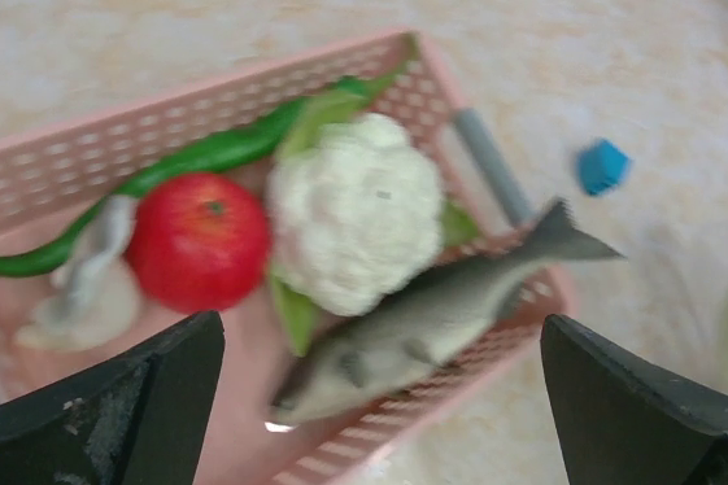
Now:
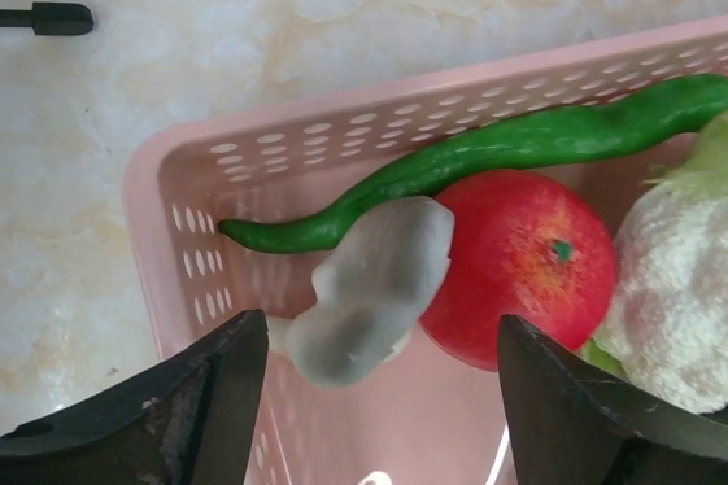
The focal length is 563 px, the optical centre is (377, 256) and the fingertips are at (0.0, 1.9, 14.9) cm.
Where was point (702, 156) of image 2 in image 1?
[295, 136]
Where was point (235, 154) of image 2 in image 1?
out of view
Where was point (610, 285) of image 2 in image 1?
[265, 230]
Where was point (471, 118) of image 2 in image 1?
[152, 149]
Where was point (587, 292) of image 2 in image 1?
[241, 231]
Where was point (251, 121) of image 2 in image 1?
out of view
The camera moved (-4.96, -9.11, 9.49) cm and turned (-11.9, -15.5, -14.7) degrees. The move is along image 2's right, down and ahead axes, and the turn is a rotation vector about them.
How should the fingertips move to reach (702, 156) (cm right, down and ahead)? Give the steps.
In image 1: (295, 136)
Lens distortion: small
With the camera's turn undone = (295, 136) rotated by (11.9, 15.5, 14.7) degrees = (499, 7)
Disparity in x = 499 - 702 = -203 px
Pixels from centre = 499 - 377 = 122 px
Depth = (focal length · move right - pixels from centre · move ahead) / disparity = (563 · (-4.96) - 122 · 9.49) / (-203) = (-2792.48 - 1157.78) / (-203) = -3950.26 / (-203) = 19.5 cm
Right of the camera = (x - centre x) · depth / focal length = (702 - 377) · 19.5 / 563 = 11.3 cm
Down from the camera = (y - centre y) · depth / focal length = (156 - 256) · 19.5 / 563 = -3.5 cm
Offset = (right, down, depth) - fingertips = (11.3, -3.5, 19.5) - (0.0, 1.9, 14.9) = (11.3, -5.4, 4.6) cm
Between the fingers? no
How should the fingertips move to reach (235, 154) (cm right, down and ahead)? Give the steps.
In image 1: out of view, so can't triangulate
Estimated depth ≈ 18.6 cm
Right of the camera = (x - centre x) · depth / focal length = (235 - 377) · 18.6 / 563 = -4.7 cm
Down from the camera = (y - centre y) · depth / focal length = (154 - 256) · 18.6 / 563 = -3.4 cm
Offset = (right, down, depth) - fingertips = (-4.7, -3.4, 18.6) - (0.0, 1.9, 14.9) = (-4.7, -5.3, 3.7) cm
Between the fingers? no
